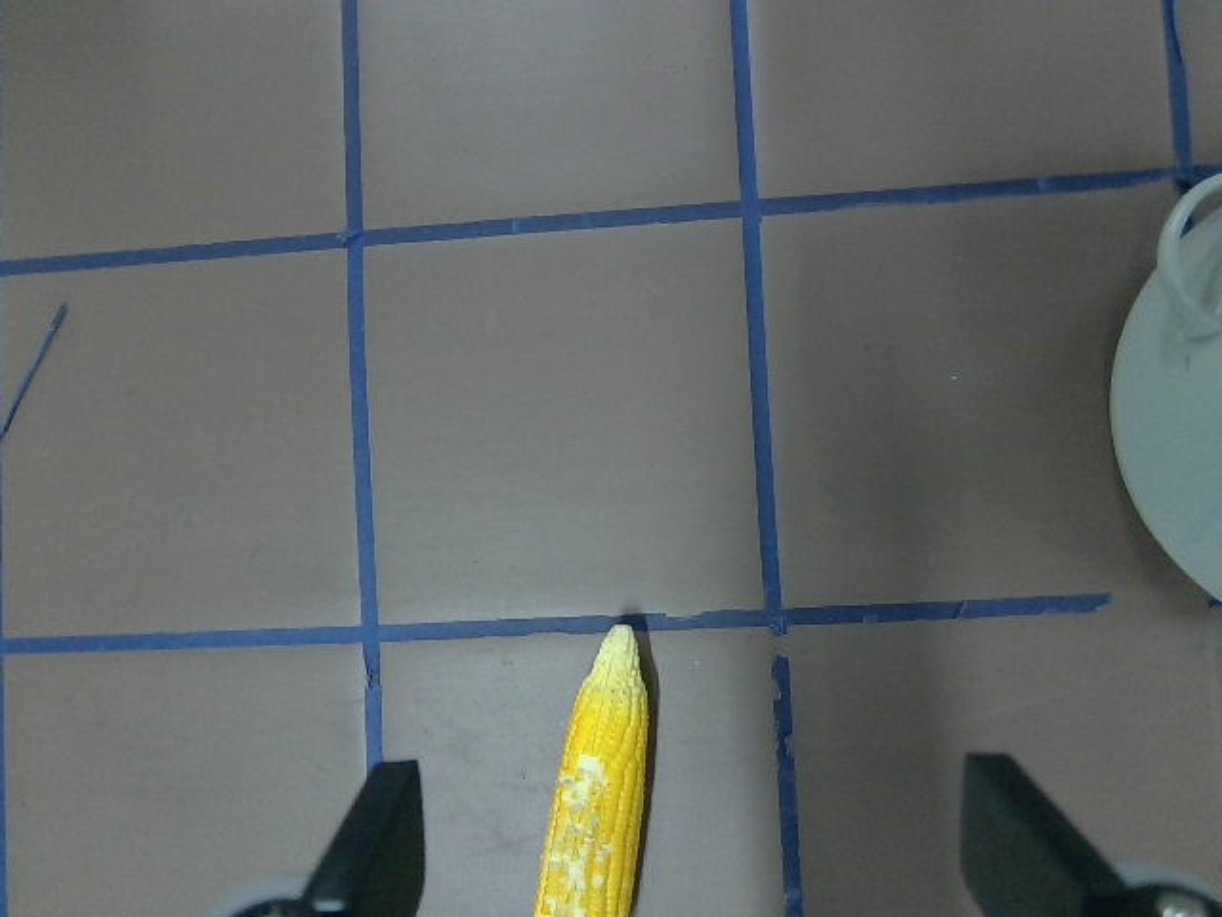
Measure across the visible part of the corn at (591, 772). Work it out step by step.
Actual span ≈ 4.6 cm
Opposite edges: (560, 768), (644, 779)
Span in the image = √((644 - 560)² + (779 - 768)²) = 85 px
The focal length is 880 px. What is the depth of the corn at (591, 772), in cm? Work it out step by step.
Depth = focal length × actual span / span in the image = 880 × 4.6 / 85 = 47.6 cm
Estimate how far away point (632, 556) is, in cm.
51.5
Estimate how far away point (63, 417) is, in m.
0.55
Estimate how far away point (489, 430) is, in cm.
52.6
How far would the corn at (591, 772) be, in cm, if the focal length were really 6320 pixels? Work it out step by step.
Depth = focal length × actual span / span in the image = 6320 × 4.6 / 85 = 342.0 cm
